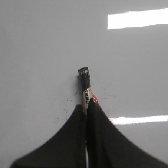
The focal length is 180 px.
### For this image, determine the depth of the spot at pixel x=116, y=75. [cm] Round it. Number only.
37

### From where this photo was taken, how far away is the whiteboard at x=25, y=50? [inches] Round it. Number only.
15

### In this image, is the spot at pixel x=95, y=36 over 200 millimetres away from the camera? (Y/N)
Y

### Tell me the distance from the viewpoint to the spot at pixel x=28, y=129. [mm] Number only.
356

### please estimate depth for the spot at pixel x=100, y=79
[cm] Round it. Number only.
37

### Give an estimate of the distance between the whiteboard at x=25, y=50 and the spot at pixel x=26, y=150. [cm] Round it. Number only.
20

